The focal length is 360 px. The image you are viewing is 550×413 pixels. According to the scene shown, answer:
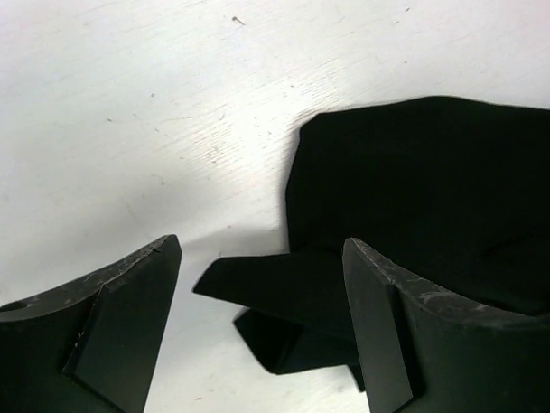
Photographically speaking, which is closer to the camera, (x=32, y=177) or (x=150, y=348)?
(x=150, y=348)

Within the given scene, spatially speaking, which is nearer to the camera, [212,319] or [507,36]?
[212,319]

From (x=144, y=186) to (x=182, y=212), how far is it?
0.036m

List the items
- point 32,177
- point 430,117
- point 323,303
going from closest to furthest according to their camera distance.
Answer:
point 323,303, point 32,177, point 430,117

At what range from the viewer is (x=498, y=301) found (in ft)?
0.822

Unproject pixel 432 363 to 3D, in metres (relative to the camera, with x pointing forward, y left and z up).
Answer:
(0.067, -0.030, -0.030)

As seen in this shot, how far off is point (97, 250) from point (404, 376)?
0.252 m

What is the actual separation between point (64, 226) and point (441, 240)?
27.2 cm

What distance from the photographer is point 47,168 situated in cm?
25.9

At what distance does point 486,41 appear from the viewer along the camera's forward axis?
328 millimetres

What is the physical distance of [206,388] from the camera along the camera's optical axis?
0.296 metres

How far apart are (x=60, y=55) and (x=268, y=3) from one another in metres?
0.164

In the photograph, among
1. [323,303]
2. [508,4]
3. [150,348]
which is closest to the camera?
[150,348]

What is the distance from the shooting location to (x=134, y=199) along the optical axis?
0.897 ft

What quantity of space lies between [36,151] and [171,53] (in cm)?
12.4

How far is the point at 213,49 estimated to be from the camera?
0.278 meters

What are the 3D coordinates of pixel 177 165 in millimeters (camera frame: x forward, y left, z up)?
(278, 77, 32)

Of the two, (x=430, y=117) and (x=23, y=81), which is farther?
(x=430, y=117)

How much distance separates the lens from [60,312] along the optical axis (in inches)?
2.82

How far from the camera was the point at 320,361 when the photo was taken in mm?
254

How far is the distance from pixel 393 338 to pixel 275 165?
0.720 ft

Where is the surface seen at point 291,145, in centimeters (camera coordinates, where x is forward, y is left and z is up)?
(29.6, -1.4, 5.0)

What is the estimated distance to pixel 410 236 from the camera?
240mm
